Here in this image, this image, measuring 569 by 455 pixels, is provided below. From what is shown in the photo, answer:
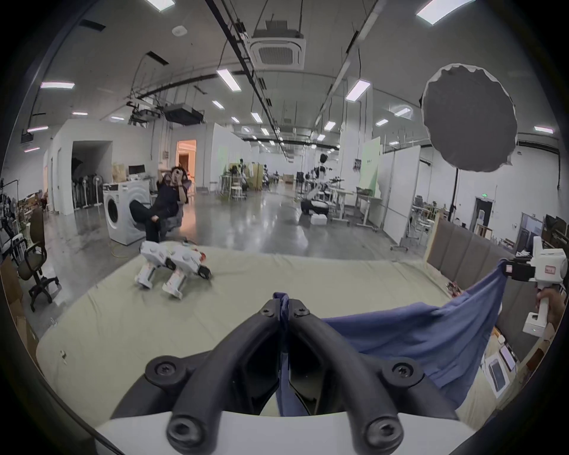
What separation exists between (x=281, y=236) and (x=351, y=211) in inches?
125.61

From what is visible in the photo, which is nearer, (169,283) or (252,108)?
(169,283)

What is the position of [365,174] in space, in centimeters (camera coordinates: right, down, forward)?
(201.9, -134.2, 378.6)

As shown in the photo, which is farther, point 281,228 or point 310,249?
point 281,228

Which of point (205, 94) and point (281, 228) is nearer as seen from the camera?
point (281, 228)

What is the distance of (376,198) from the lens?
10.933 ft

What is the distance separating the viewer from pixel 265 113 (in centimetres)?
614.3

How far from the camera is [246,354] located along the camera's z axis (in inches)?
2.21

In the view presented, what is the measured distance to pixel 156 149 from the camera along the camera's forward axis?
5008 millimetres

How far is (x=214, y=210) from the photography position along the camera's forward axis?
386.9 centimetres

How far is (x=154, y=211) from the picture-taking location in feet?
4.381

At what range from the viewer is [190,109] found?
457.1cm

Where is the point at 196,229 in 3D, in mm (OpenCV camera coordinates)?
(-1498, 25, 2583)

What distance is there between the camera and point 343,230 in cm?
324.6

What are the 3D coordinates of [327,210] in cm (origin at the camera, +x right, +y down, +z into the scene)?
(99.2, -41.2, 387.0)

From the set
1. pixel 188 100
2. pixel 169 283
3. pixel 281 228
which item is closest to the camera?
pixel 169 283

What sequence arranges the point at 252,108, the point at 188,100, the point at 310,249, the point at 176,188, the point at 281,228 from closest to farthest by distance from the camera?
the point at 176,188
the point at 310,249
the point at 281,228
the point at 188,100
the point at 252,108

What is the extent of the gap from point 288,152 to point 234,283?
265.91 inches

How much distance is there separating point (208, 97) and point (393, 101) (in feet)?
23.931

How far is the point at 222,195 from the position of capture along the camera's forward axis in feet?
18.630

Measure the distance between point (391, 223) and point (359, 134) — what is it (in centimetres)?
386.3

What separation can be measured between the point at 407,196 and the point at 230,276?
9.608ft

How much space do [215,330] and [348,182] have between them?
5.744m
